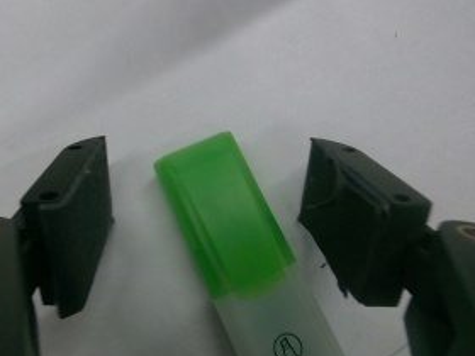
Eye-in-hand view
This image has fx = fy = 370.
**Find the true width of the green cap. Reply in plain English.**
In reality, the green cap is 22 mm wide.

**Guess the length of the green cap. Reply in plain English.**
The span of the green cap along its longest direction is 41 mm.

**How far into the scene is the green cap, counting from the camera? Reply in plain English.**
In this image, the depth of the green cap is roughly 93 mm.

